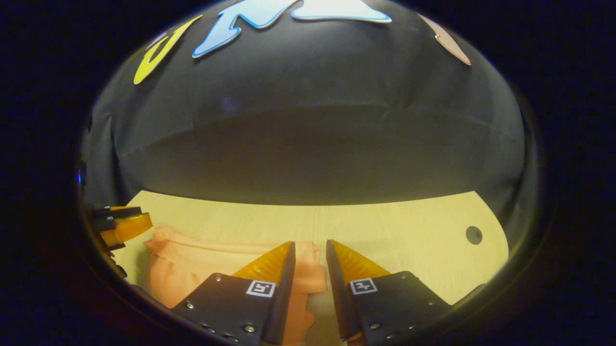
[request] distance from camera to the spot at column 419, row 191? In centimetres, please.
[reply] Looks like 24.7 cm.
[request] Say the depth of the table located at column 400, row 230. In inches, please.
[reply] About 7.7 in.
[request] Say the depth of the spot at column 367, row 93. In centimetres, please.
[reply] Roughly 17.7 cm from the viewpoint.
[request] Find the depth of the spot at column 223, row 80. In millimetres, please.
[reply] Close to 178 mm.
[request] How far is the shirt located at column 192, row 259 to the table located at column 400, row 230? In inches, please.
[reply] Around 13.0 in.
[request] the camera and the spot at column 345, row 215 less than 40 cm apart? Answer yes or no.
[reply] Yes.
